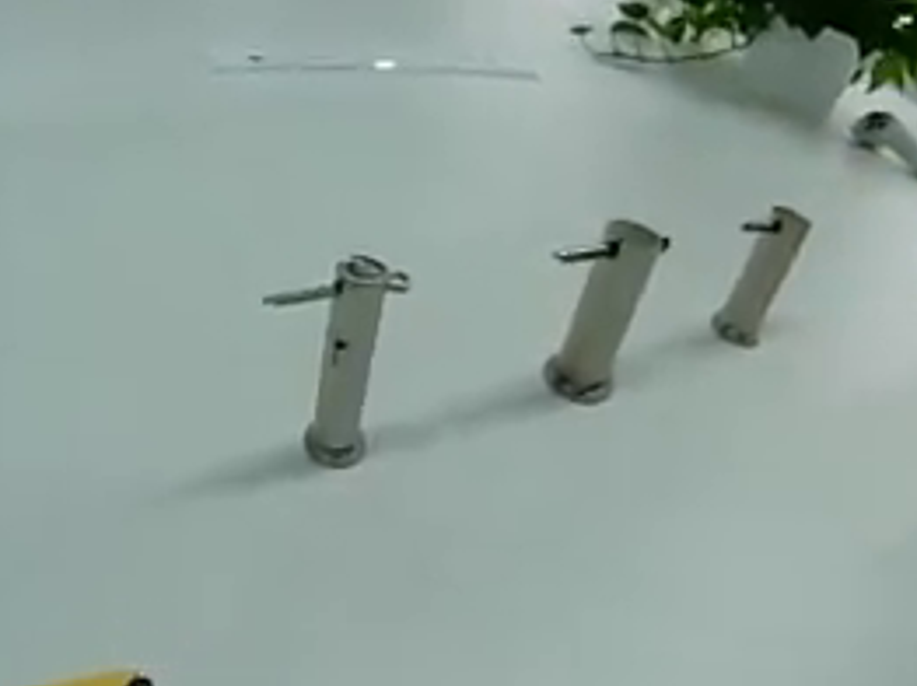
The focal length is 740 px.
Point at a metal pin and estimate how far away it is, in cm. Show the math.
Location: (782, 236)
Edges: (724, 338), (785, 208)
Apparent size = √((785 − 724)² + (338 − 208)²) = 144 px
Actual size ≈ 6.8 cm
Distance from the camera = focal length × actual size ÷ apparent size = 740 × 6.8 ÷ 144 = 34.9 cm
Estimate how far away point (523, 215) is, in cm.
38.2
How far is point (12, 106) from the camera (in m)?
0.316
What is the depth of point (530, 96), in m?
0.566
